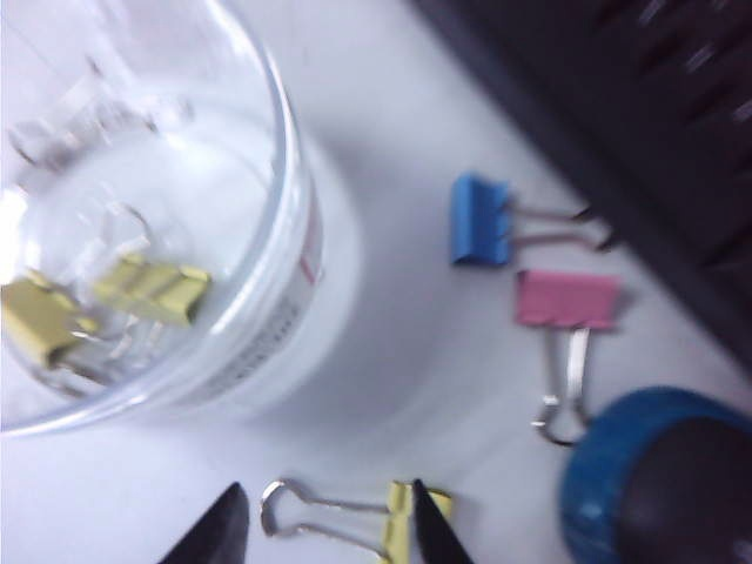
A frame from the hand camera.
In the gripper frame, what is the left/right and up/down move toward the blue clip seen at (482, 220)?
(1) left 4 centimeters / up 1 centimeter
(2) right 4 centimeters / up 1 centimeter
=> (2) right 4 centimeters / up 1 centimeter
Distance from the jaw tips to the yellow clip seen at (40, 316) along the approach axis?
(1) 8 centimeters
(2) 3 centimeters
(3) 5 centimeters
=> (3) 5 centimeters
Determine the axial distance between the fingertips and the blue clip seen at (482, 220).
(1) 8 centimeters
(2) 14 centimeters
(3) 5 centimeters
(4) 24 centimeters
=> (1) 8 centimeters
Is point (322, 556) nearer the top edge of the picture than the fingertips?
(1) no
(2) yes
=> (1) no
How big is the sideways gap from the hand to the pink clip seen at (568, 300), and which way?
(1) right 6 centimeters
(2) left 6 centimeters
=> (1) right 6 centimeters
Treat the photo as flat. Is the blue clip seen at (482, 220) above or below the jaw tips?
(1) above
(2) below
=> (1) above
